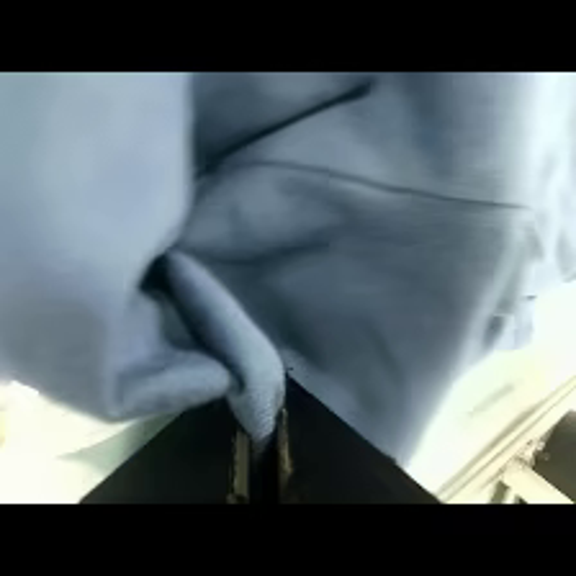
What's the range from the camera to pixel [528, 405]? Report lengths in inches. 21.2 inches
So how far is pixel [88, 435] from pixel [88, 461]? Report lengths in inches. 0.4 inches
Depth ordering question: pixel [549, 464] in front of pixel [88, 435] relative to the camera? No
